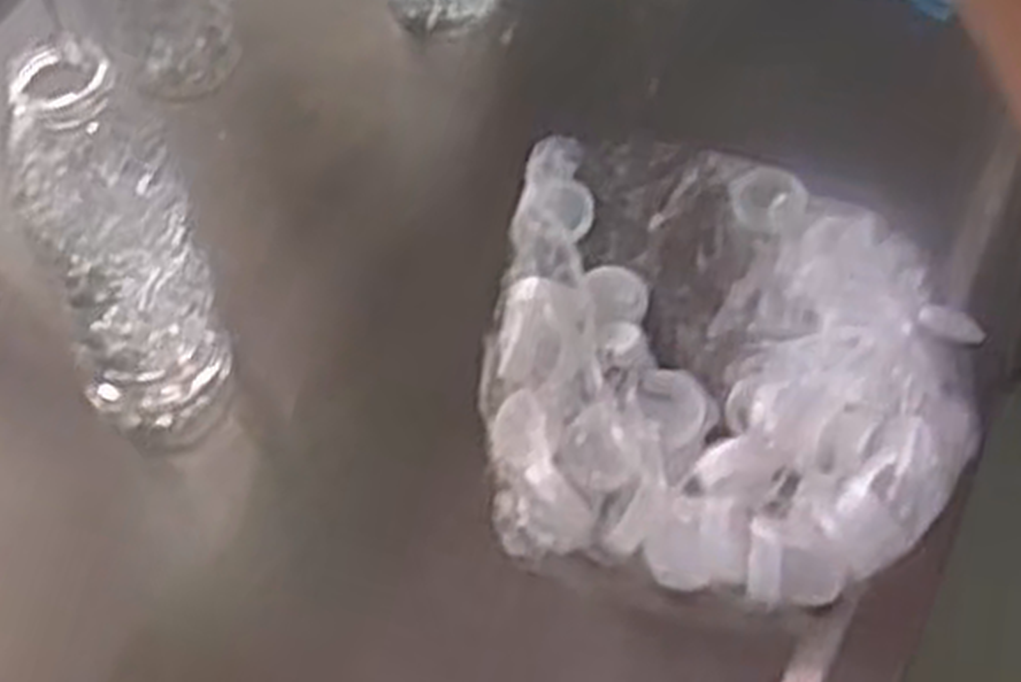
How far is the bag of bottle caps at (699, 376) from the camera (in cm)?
59.2
